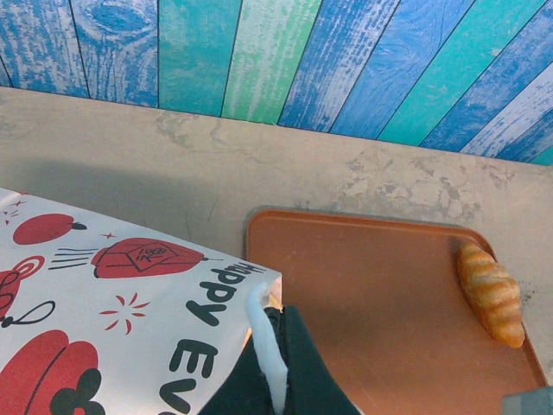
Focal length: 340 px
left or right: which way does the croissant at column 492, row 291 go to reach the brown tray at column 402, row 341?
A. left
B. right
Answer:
A
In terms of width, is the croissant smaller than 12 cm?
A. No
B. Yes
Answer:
B
